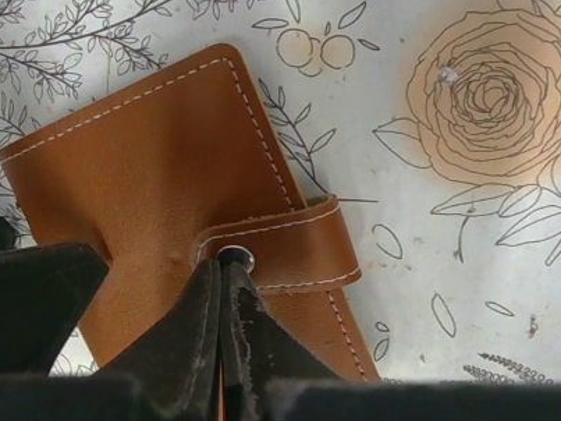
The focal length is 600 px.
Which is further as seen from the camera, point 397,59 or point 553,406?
point 397,59

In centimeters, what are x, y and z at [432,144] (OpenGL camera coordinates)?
(3.6, 1.6, -14.9)

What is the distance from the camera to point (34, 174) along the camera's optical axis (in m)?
0.158

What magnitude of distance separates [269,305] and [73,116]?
0.072 metres

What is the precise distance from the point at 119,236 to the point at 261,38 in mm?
64

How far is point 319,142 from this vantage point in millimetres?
154

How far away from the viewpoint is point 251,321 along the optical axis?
0.104 metres

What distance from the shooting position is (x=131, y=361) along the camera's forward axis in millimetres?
85

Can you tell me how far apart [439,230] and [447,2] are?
5.5cm

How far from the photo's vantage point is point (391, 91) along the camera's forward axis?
0.147 meters

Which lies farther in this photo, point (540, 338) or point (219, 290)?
point (540, 338)

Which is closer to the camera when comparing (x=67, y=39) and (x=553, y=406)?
(x=553, y=406)

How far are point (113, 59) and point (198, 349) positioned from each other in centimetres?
9.7

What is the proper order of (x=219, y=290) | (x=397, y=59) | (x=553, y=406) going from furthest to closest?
(x=397, y=59) → (x=219, y=290) → (x=553, y=406)

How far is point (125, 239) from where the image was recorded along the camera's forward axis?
16.0 centimetres

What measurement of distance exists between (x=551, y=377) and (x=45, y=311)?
12.9 cm

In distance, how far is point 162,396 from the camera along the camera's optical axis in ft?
0.235

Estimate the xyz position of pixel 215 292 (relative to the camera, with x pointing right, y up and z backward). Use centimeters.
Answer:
(-1.3, -1.6, -12.1)

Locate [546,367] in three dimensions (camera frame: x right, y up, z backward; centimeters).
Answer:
(6.8, -4.0, -16.1)

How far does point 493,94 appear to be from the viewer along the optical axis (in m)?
0.143

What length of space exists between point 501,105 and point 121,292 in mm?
109

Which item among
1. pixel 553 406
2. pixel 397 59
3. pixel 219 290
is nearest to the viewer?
pixel 553 406

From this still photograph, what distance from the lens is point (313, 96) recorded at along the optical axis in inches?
5.95
